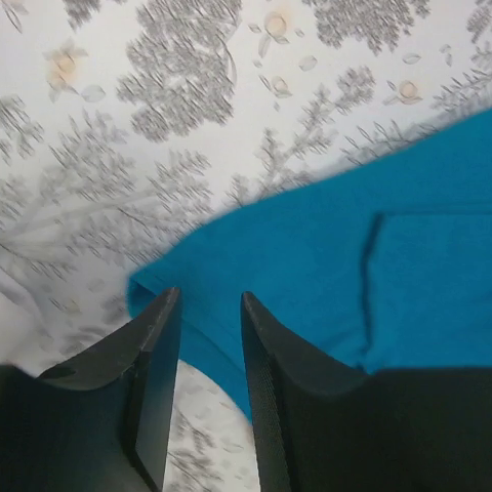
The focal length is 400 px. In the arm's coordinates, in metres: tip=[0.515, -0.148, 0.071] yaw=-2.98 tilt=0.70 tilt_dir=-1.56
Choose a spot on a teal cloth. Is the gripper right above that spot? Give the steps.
Teal cloth: pixel (405, 260)
Going straight down, the gripper lands at: (195, 265)
Error right in the image ≈ 0.114 m
Error up in the image ≈ 0.000 m
Image right, in the arm's axes = (cos(yaw), sin(yaw)) = (cos(-2.98), sin(-2.98)) = (-0.987, -0.161)
Image up, in the arm's axes = (-sin(yaw), cos(yaw)) = (0.161, -0.987)
Move = error right · image right + error up · image up = 0.114 · (-0.987, -0.161) + 0.000 · (0.161, -0.987) = (-0.113, -0.018) m
Target = tip + move = (0.515, -0.148) + (-0.113, -0.018) = (0.402, -0.166) m
Distance to move = √((-0.113)² + (-0.018)²) = 0.114 m
Lined up (within 0.02 m)? 0.114 ≥ 0.02, so no
